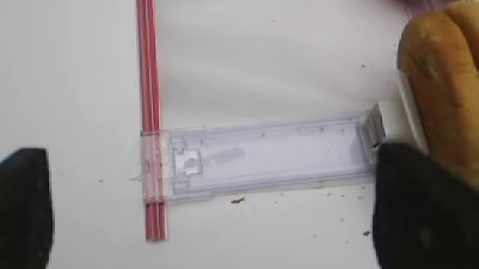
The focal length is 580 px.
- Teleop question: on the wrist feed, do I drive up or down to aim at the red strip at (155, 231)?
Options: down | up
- down
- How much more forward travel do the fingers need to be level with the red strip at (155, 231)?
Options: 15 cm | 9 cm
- 15 cm
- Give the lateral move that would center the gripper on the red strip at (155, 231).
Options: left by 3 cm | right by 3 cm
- left by 3 cm
